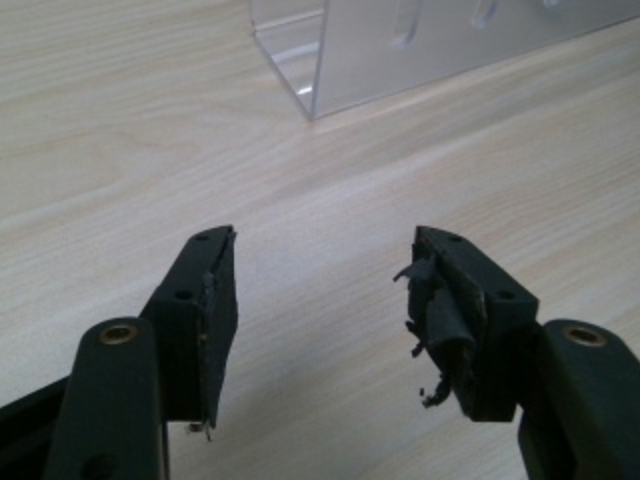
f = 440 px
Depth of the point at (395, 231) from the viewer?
16.6 cm

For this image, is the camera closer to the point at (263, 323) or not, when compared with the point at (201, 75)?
yes

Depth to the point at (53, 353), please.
13.0 cm

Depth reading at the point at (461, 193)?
17.8 cm

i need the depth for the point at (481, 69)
21.7 cm

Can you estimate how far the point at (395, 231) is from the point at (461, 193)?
3.5 cm

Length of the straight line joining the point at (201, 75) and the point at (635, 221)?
19.3 cm

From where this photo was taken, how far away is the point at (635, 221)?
18.0 cm

